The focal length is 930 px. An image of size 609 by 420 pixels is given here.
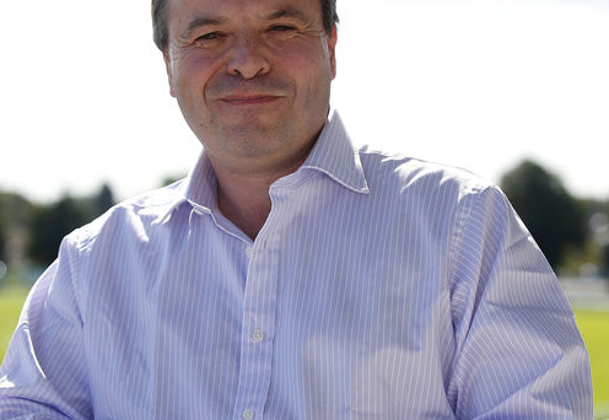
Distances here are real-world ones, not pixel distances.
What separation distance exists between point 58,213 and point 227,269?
5740cm

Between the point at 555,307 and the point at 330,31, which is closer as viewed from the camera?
the point at 555,307

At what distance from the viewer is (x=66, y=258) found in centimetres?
159

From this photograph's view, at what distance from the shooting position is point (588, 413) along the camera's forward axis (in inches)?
52.9

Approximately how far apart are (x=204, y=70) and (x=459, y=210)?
480 mm

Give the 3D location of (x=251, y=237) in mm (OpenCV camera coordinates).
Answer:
(-92, 48, 1609)

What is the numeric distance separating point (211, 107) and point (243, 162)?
107mm

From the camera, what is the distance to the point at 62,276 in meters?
1.59

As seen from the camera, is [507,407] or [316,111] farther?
[316,111]

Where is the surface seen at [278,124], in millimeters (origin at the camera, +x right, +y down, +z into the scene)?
(-44, -141, 1551)

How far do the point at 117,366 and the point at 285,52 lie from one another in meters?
0.59

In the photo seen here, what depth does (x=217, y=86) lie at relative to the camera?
1.55m

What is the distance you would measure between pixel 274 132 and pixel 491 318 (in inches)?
18.5

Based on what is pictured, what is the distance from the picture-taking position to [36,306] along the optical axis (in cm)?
159

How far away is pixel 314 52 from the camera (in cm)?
158

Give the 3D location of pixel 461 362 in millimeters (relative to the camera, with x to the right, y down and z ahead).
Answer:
(229, 225, 1385)

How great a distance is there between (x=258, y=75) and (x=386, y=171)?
0.27 metres

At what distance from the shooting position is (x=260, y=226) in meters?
1.62

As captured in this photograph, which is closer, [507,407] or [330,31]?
[507,407]

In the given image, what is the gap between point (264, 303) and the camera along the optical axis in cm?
145

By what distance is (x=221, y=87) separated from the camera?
60.9 inches
